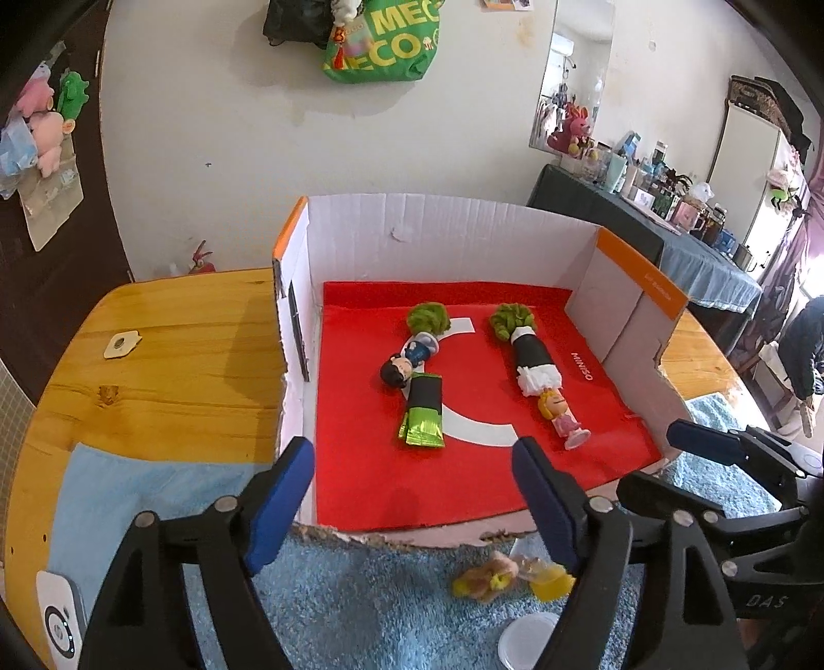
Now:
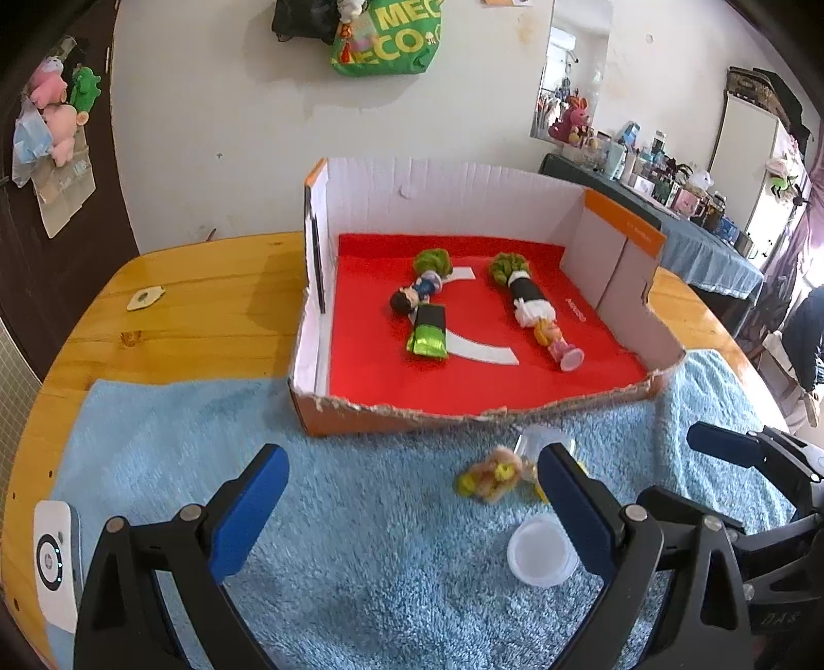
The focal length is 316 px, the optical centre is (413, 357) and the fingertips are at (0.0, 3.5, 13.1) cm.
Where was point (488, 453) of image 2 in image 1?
[484, 553]
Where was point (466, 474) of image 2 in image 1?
[461, 579]
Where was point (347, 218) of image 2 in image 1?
[332, 265]
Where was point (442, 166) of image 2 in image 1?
[441, 203]
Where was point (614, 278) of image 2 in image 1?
[625, 332]
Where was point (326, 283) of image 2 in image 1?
[309, 349]
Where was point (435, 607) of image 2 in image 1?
out of view
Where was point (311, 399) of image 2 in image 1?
[297, 528]
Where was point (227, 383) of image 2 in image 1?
[209, 469]
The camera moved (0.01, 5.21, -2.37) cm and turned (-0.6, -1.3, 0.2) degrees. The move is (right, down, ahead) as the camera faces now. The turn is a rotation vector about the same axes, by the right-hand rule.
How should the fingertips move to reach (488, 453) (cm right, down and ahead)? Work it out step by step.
Match in image 1: (484, 553)
Lens distortion: too large to triangulate
Depth ≈ 17.3 cm
Right of the camera ≈ 4.4 cm
Down from the camera ≈ 5.6 cm
From the fingertips = (right, down, depth) − fingertips = (4.4, 5.6, 17.3) − (0.0, 3.5, 13.1) = (4.4, 2.1, 4.2) cm
Between the fingers? no
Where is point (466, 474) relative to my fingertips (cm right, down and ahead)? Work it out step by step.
Match in image 1: (461, 579)
Lens distortion: too large to triangulate
Depth ≈ 15.9 cm
Right of the camera ≈ 2.9 cm
Down from the camera ≈ 6.3 cm
From the fingertips = (right, down, depth) − fingertips = (2.9, 6.3, 15.9) − (0.0, 3.5, 13.1) = (2.9, 2.8, 2.8) cm
Between the fingers? no
